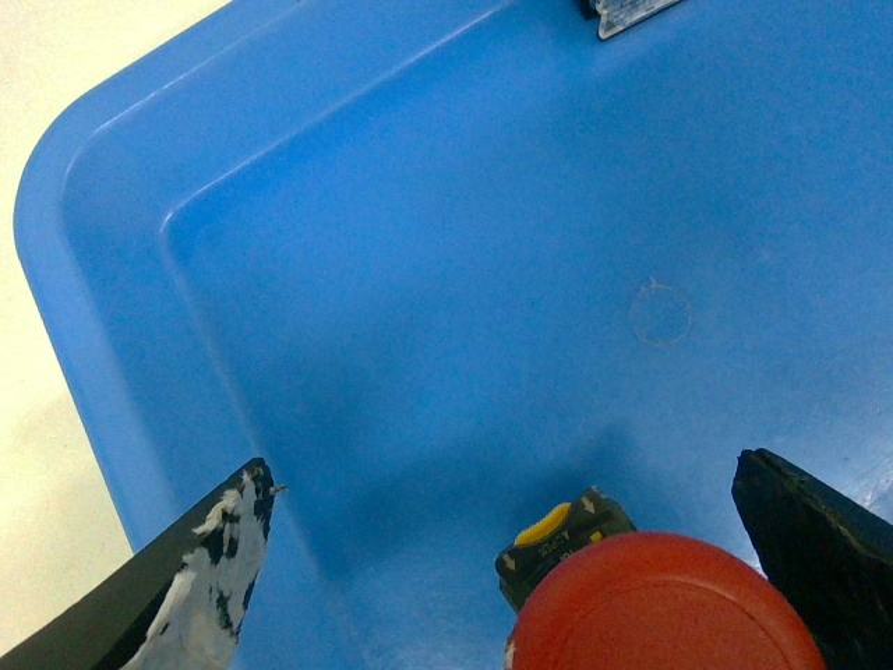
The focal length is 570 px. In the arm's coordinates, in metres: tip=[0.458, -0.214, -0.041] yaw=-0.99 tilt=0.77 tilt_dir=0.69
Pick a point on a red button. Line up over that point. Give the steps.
Red button: pixel (663, 610)
Going straight down, the gripper lands at: (517, 479)
Gap right in the picture ≈ 0.018 m
Gap up in the picture ≈ -0.016 m
Picture right, in the arm's axes = (cos(yaw), sin(yaw)) = (cos(-0.99), sin(-0.99)) = (0.549, -0.836)
Picture up, in the arm's axes = (-sin(yaw), cos(yaw)) = (0.836, 0.549)
Move = gap right × picture right + gap up × picture up = 0.018 × (0.549, -0.836) + (-0.016) × (0.836, 0.549) = (-0.003, -0.024) m
New position = tip + move = (0.458, -0.214) + (-0.003, -0.024) = (0.455, -0.238) m
Length of the move = √((-0.003)² + (-0.024)²) = 0.024 m
Lined up to begin with (within 0.02 m)? 0.024 ≥ 0.02, so no
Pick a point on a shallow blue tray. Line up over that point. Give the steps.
Shallow blue tray: pixel (417, 279)
Going straight down, the gripper lands at: (517, 479)
Gap right in the picture ≈ -0.024 m
Gap up in the picture ≈ 0.054 m
Picture right, in the arm's axes = (cos(yaw), sin(yaw)) = (cos(-0.99), sin(-0.99)) = (0.549, -0.836)
Picture up, in the arm's axes = (-sin(yaw), cos(yaw)) = (0.836, 0.549)
Move = gap right × picture right + gap up × picture up = -0.024 × (0.549, -0.836) + 0.054 × (0.836, 0.549) = (0.032, 0.050) m
New position = tip + move = (0.458, -0.214) + (0.032, 0.050) = (0.490, -0.164) m
Length of the move = √(0.032² + 0.050²) = 0.059 m
Lined up to begin with (within 0.02 m)? 0.059 ≥ 0.02, so no
